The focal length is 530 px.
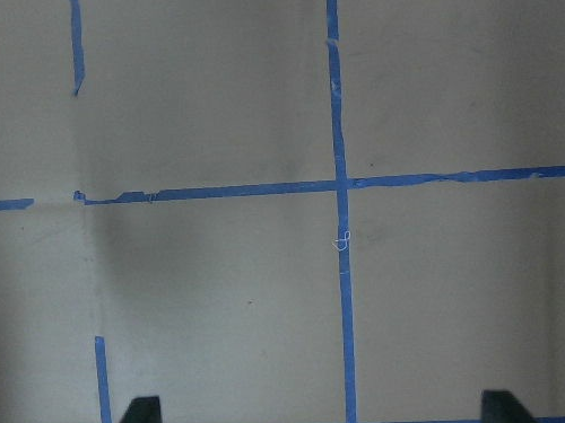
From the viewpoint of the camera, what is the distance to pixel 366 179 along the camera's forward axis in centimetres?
49.9

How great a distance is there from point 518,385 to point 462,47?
32.4 cm

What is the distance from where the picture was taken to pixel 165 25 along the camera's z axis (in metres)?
0.499

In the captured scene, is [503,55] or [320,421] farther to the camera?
[320,421]

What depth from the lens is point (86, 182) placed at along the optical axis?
1.686 ft

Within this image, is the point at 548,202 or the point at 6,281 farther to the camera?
the point at 6,281

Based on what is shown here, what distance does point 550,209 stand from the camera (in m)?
0.491

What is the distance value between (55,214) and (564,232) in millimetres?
488

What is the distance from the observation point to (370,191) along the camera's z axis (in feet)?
1.638

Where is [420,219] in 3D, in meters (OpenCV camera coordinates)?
(0.131, 0.008, 0.499)

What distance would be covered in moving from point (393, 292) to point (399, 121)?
0.535 feet

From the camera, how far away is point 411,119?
1.614 ft

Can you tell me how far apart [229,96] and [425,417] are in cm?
36.5

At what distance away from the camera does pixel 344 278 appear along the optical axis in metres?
0.507

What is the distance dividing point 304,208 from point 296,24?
0.172 m

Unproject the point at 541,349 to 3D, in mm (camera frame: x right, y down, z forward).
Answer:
(247, 132, 501)

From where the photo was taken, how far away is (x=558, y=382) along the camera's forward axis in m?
0.502

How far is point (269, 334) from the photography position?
0.515m

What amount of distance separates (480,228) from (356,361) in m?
0.174

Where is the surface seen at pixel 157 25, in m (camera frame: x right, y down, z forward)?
(-0.118, -0.177, 0.499)
